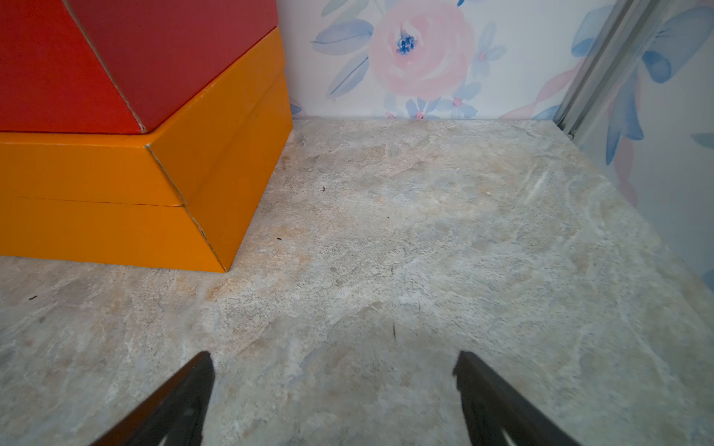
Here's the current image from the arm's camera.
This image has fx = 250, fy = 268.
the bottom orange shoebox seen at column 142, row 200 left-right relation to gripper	left
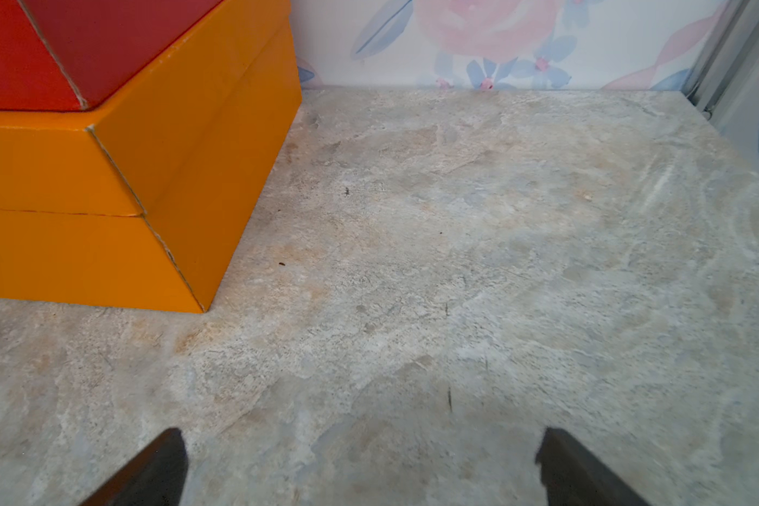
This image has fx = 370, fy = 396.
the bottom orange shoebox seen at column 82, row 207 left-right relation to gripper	left
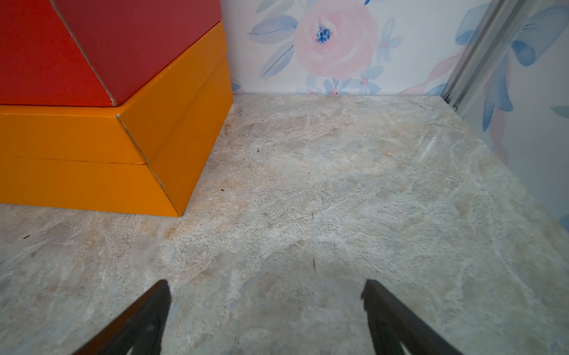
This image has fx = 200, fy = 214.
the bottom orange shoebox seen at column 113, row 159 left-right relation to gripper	left
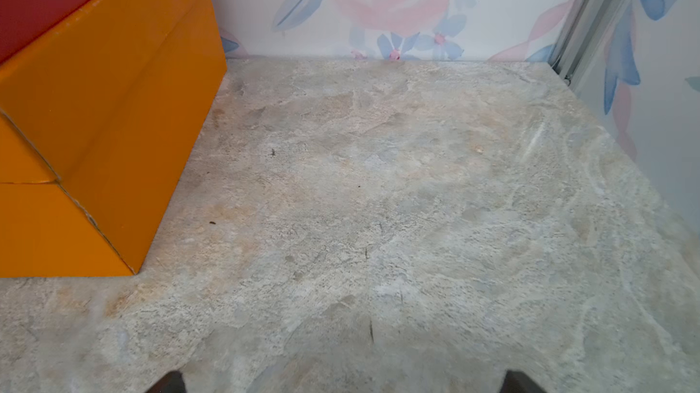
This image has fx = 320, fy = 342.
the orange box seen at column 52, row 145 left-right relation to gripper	left
